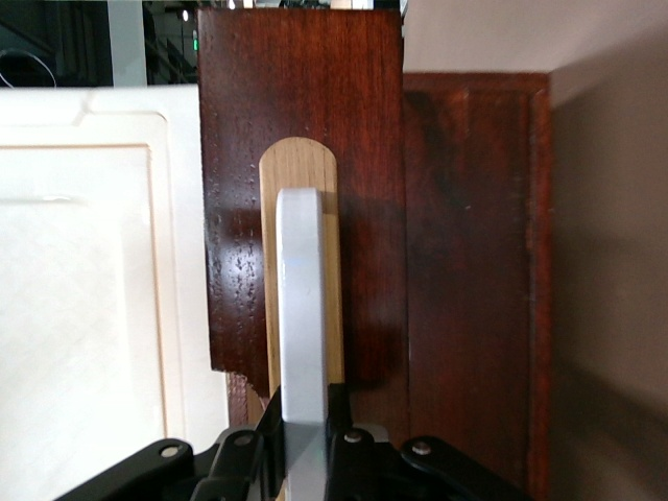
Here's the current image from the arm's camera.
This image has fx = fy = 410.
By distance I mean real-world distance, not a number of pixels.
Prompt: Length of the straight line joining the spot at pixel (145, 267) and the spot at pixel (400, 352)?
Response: 6.7 inches or so.

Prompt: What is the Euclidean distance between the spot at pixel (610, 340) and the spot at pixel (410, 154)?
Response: My estimate is 5.6 inches.

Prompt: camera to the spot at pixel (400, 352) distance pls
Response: 6.2 inches, roughly.

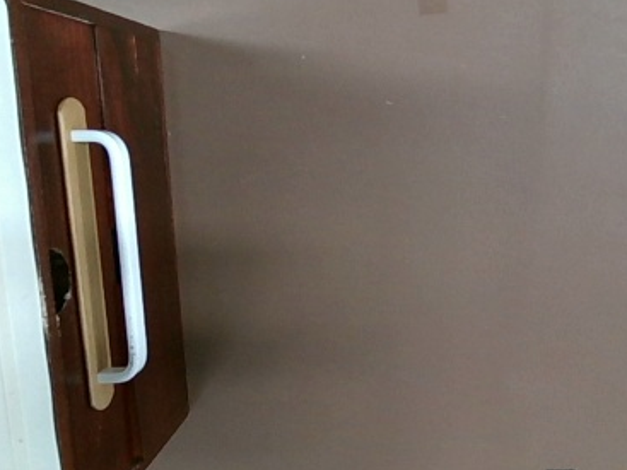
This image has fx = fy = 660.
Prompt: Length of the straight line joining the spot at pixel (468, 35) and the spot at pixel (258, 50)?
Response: 6.7 inches or so.

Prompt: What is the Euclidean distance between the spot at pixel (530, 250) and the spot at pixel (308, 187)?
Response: My estimate is 7.7 inches.

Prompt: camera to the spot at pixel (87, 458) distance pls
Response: 17.9 inches, roughly.

